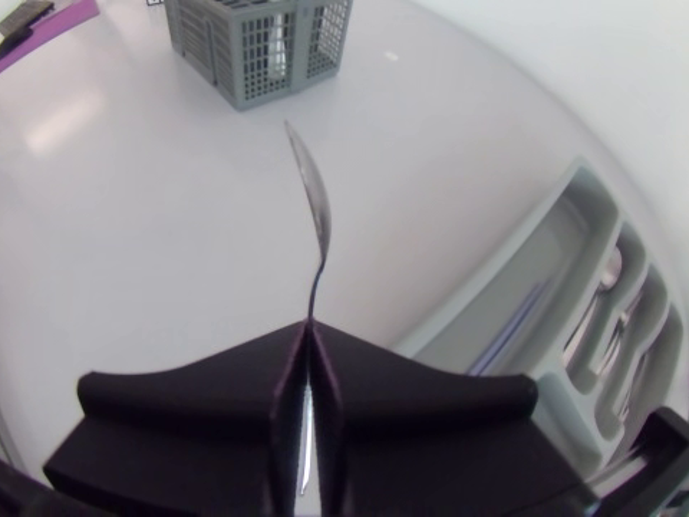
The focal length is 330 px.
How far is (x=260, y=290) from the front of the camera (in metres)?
0.232

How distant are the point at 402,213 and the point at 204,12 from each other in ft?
0.885

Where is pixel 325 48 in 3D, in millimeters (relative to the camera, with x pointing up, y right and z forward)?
(228, -16, 303)

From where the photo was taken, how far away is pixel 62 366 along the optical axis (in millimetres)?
172

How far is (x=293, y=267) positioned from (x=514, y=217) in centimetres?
23.3

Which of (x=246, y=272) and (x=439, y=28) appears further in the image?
(x=439, y=28)

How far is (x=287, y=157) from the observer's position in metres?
0.288

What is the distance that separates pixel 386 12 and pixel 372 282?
539mm

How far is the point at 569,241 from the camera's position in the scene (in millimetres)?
311

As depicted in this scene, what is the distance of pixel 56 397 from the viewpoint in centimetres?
16.0

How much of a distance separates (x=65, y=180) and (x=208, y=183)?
0.551ft

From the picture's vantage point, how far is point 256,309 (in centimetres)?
22.6

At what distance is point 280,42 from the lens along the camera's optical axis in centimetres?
25.5

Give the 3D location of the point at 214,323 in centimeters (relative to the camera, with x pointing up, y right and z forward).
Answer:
(-4.7, -9.1, 21.5)

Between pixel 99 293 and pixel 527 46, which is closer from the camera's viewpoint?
pixel 99 293

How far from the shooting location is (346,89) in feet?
1.138

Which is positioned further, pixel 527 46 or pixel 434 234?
pixel 527 46
